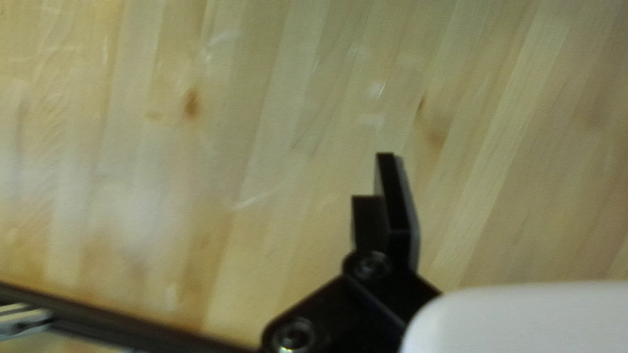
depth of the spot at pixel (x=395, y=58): 36.8 centimetres
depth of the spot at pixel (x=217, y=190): 41.3 centimetres
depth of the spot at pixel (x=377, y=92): 37.7 centimetres
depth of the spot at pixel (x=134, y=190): 41.8 centimetres
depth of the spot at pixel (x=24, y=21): 37.8 centimetres
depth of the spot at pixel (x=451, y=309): 7.6 centimetres
